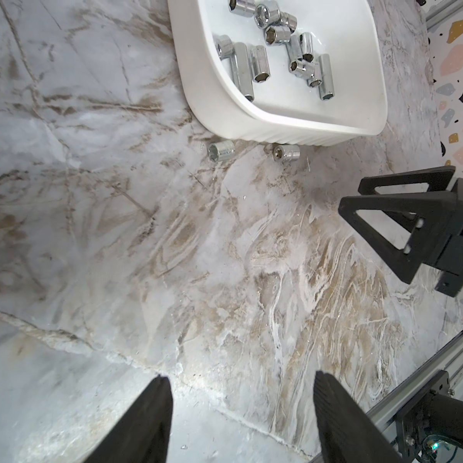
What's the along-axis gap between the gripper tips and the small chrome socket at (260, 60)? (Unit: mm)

Approximately 239 millimeters

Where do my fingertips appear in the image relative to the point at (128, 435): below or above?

Above

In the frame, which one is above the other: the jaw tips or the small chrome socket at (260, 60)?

The small chrome socket at (260, 60)

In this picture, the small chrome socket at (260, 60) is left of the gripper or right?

Right

